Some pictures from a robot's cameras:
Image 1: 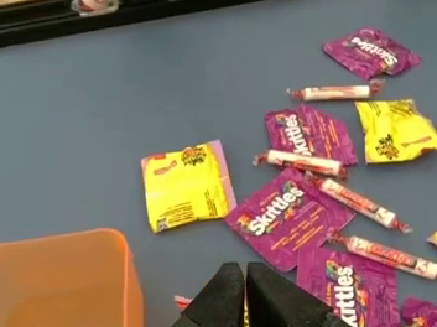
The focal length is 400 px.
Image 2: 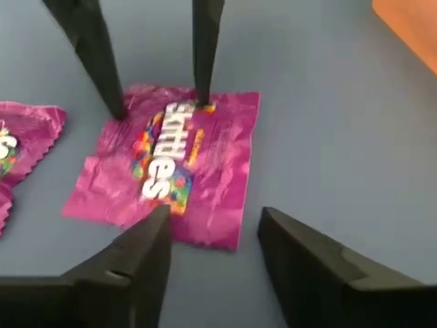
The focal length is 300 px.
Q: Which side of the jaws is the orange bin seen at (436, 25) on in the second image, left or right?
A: right
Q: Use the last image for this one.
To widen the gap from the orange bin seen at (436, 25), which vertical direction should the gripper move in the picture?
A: down
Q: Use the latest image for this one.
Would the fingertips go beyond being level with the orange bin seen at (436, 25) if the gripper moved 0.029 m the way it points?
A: nope
